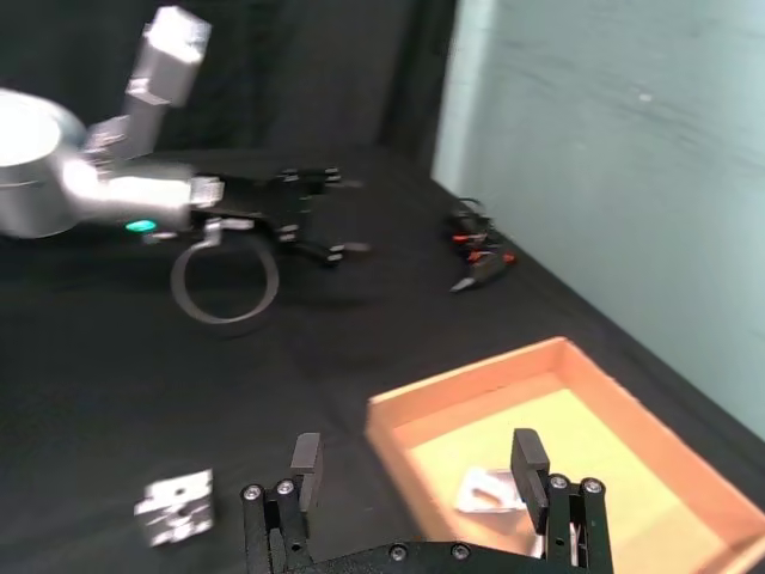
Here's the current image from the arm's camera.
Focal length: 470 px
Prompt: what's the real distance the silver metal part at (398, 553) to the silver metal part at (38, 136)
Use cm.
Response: 38.3

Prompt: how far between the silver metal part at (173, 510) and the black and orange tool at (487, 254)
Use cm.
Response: 42.0

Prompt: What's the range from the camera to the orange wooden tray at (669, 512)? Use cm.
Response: 34.5

